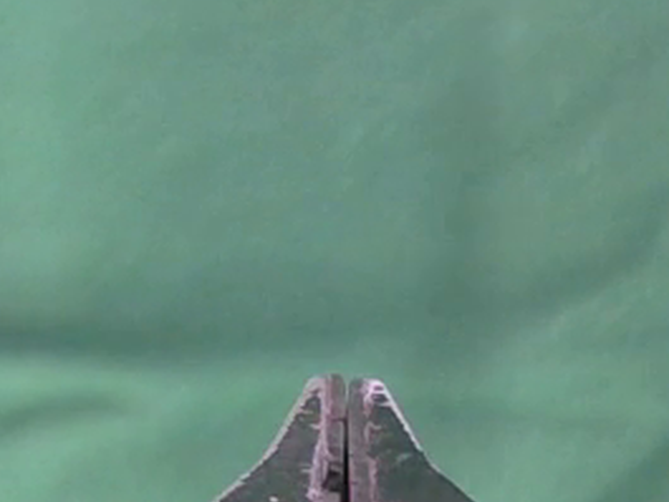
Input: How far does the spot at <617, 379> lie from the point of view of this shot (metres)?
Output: Approximately 0.236 metres.
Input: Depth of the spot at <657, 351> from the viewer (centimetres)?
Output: Depth: 23.4 centimetres.
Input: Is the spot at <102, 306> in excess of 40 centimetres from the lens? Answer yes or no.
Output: no
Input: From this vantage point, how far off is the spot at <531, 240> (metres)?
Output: Close to 0.238 metres.
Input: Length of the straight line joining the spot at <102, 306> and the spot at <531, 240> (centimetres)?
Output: Just about 11.3 centimetres.
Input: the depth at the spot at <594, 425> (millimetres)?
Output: About 238 millimetres.
